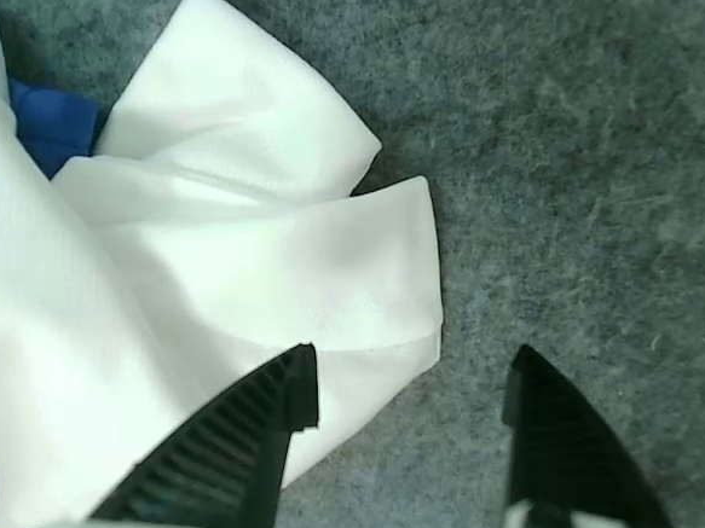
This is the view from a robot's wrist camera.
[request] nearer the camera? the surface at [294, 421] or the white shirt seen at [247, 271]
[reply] the surface at [294, 421]
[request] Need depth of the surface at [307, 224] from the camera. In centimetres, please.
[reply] 14.2 cm
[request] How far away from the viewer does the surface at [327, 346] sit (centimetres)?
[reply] 15.4 cm
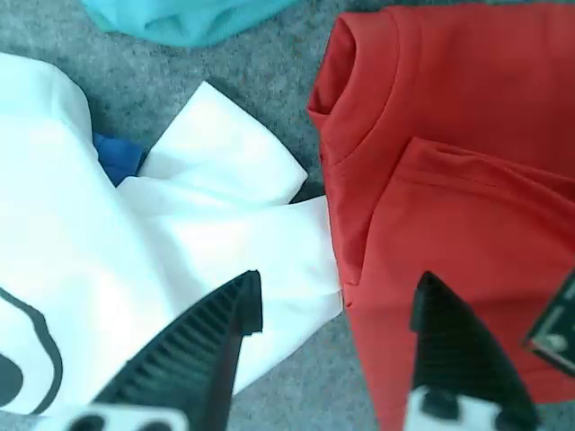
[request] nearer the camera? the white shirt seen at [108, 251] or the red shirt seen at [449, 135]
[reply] the white shirt
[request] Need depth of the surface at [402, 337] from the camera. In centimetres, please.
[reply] 18.8 cm
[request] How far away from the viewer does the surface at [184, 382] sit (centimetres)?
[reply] 8.5 cm
